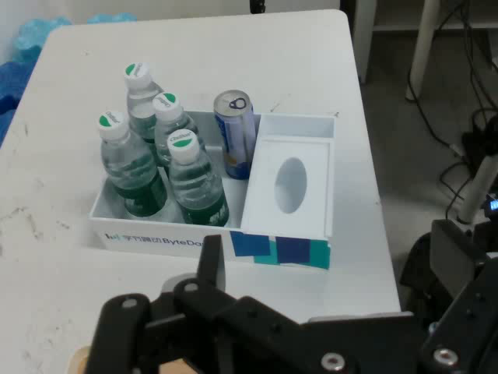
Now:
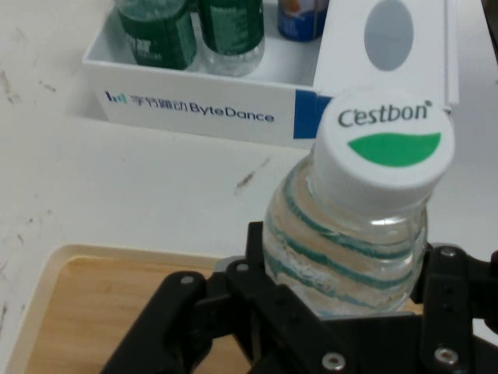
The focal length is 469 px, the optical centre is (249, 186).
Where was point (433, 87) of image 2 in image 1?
[317, 224]
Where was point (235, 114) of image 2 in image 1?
[193, 243]
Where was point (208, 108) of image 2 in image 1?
[175, 241]
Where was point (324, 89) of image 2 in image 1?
[248, 230]
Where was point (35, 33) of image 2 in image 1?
[51, 183]
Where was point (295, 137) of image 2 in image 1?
[236, 255]
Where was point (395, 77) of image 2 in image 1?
[294, 218]
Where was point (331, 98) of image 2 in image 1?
[253, 235]
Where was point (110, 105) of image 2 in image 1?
[108, 241]
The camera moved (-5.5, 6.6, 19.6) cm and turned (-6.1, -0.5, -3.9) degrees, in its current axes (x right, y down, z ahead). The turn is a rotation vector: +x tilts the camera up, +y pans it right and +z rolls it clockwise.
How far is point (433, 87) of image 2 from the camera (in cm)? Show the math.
In image 1: (317, 224)
Lens distortion: small
Corrected for the turn = (317, 224) rotated by (6.1, 0.5, 3.9) degrees = (320, 179)
Disparity in x = 320 - 433 = -113 px
Pixels from centre = 320 - 249 = 71 px
Depth = (focal length * move right - pixels from centre * move ahead) / disparity = (469 * (-5.5) - 71 * 19.6) / (-113) = (-2579.5 - 1391.6) / (-113) = -3971.1 / (-113) = 35.1 cm
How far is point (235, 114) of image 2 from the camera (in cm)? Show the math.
In image 1: (193, 243)
Lens distortion: small
Corrected for the turn = (193, 243) rotated by (6.1, 0.5, 3.9) degrees = (195, 189)
Disparity in y = 189 - 114 = 75 px
Pixels from centre = 189 - 186 = 3 px
Depth = (focal length * move down - pixels from centre * move ahead) / disparity = (469 * 6.6 - 3 * 19.6) / 75 = (3095.4 - 58.8) / 75 = 3036.6 / 75 = 40.5 cm
